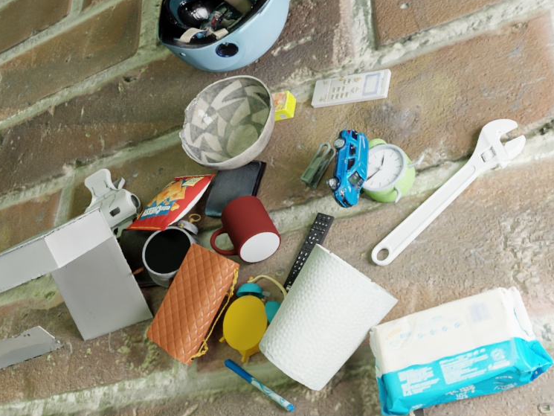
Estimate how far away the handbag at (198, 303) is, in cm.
109.2
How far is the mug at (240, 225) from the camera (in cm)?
109.5
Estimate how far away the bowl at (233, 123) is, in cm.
117.6
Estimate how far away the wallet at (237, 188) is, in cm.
118.4
